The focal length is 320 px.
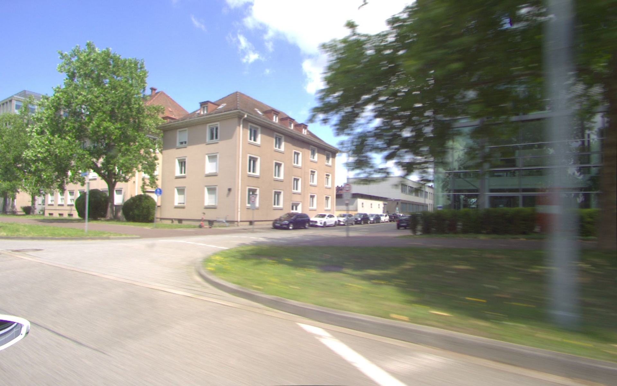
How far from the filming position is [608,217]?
8.46 metres

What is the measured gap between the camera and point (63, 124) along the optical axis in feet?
89.4

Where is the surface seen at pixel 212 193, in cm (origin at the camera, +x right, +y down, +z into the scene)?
(-942, -50, 3073)

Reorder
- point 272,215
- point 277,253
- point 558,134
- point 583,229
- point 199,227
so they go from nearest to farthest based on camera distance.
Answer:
1. point 558,134
2. point 277,253
3. point 583,229
4. point 199,227
5. point 272,215

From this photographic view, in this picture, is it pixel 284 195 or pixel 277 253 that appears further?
pixel 284 195

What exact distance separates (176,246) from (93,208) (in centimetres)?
3044

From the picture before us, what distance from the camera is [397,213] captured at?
2987 inches

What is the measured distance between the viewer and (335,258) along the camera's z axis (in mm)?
9079

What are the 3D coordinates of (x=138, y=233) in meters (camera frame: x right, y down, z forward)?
(-10.65, 2.07, 19.71)

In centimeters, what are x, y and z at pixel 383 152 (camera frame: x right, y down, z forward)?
(197, -116, 834)

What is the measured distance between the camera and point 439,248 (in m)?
11.9

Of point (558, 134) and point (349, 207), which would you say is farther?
point (349, 207)

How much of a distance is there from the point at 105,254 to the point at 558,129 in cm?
1181

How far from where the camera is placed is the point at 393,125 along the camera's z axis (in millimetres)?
8171

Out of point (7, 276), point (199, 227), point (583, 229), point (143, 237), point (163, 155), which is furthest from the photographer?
point (163, 155)

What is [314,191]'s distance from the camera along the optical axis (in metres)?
40.6

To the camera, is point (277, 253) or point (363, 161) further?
point (277, 253)

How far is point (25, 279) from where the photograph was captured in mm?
6441

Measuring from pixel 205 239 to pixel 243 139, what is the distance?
48.1 ft

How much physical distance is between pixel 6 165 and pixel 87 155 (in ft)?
103

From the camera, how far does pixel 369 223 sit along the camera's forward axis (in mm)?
45873

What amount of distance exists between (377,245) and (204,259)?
7.70 metres

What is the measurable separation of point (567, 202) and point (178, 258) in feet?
32.2
